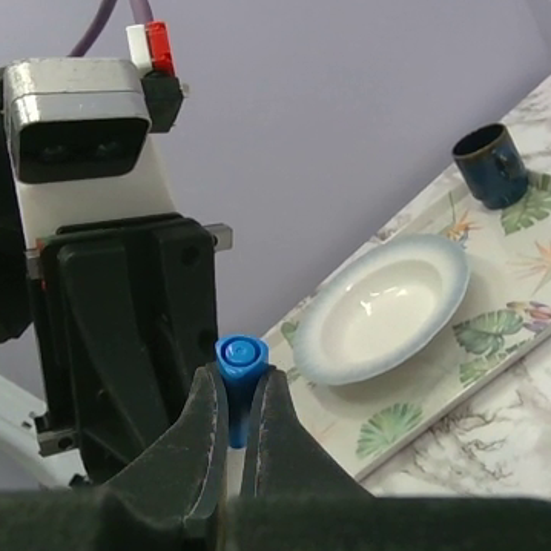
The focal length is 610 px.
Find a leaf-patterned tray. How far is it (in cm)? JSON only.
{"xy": [550, 254], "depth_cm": 58.4}
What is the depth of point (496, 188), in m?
0.670
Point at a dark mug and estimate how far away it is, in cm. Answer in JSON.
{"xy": [488, 158], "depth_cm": 64.8}
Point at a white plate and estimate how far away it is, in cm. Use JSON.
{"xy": [389, 301], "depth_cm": 66.5}
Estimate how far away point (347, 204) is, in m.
0.862
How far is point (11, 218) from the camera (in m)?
0.264
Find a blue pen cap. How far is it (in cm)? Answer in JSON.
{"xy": [243, 355], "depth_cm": 13.2}
